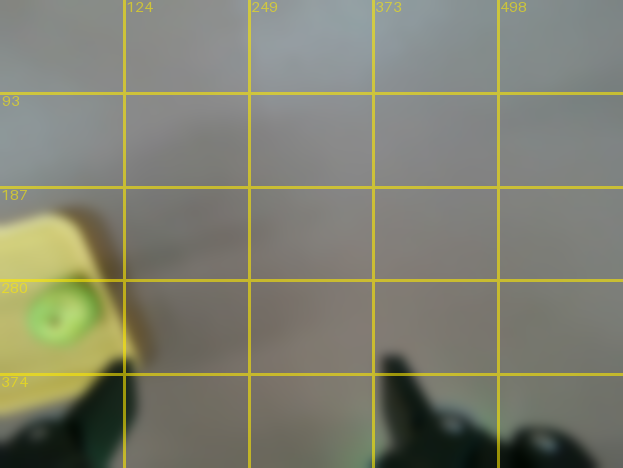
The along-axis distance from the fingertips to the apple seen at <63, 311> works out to 342 mm.
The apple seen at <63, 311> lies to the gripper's left.
